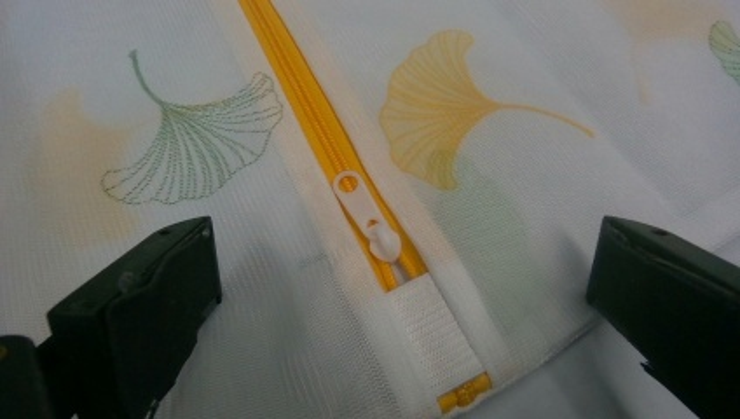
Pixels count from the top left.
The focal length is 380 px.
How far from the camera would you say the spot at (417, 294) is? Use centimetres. It's 9.7 centimetres away.
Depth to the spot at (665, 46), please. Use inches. Maybe 5.1 inches.
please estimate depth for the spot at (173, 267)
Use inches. It's roughly 2.7 inches from the lens.
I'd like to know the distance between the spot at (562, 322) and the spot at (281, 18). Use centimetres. It's about 12.8 centimetres.
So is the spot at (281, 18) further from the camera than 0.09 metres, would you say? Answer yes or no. yes
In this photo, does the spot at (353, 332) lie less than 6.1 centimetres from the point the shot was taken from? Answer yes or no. no
